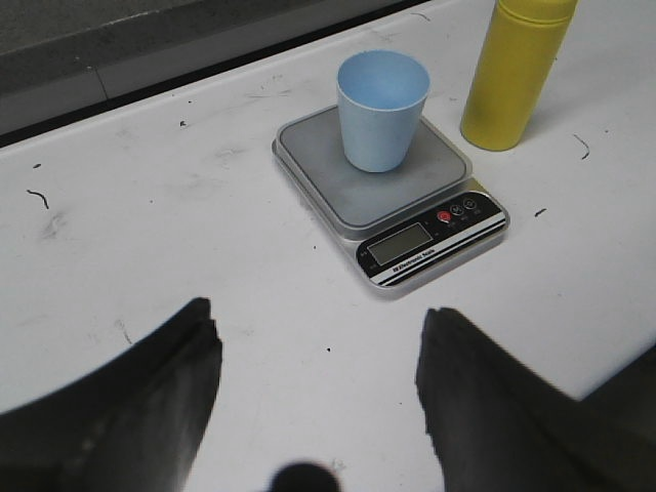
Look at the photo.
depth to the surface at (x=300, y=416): 35.9 cm
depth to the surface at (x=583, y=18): 67.6 cm
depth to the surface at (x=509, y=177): 50.0 cm
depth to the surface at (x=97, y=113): 55.8 cm
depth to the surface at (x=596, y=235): 45.7 cm
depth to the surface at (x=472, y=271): 43.3 cm
